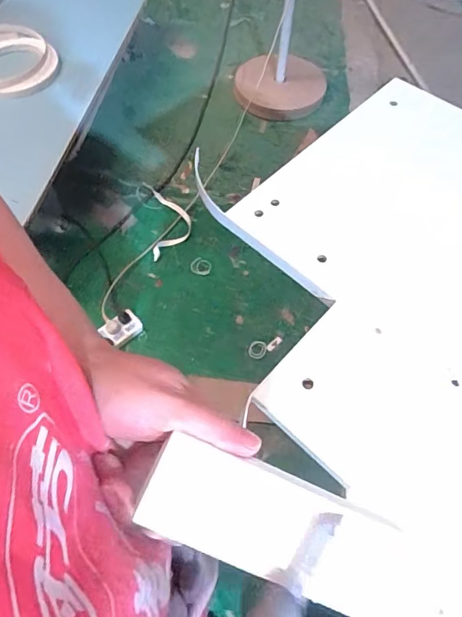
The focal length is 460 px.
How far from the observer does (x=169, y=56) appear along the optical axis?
1.926 meters

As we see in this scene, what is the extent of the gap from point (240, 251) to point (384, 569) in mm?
1179

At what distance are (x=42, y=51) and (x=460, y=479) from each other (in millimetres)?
1551

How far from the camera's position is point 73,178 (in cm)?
156.5

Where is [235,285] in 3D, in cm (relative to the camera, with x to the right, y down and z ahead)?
(1.5, -7.7, 147.3)

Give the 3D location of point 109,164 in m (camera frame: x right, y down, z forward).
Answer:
(-0.453, -0.535, 1.632)

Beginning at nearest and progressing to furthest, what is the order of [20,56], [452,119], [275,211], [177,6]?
[275,211], [452,119], [20,56], [177,6]

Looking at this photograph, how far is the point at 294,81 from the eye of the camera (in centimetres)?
180.1

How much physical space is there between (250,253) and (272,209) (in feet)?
3.103

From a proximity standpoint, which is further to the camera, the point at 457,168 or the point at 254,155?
the point at 254,155

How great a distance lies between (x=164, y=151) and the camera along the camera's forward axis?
1.705 meters

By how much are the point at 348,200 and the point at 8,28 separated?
1.382 metres

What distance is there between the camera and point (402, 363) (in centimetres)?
46.1

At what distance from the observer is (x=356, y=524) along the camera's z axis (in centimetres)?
40.9

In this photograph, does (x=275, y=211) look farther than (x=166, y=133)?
No

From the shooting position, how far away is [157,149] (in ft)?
5.592

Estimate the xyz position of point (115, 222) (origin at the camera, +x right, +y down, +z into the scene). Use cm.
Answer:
(-40.4, -30.2, 156.0)

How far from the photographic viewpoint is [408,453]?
0.431 m

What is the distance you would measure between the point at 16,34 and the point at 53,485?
165.9 centimetres

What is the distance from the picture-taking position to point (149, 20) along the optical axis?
6.458 feet

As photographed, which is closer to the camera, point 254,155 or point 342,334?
point 342,334

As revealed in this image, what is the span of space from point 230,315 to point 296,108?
89.5 cm

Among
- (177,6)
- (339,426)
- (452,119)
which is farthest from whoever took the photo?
(177,6)
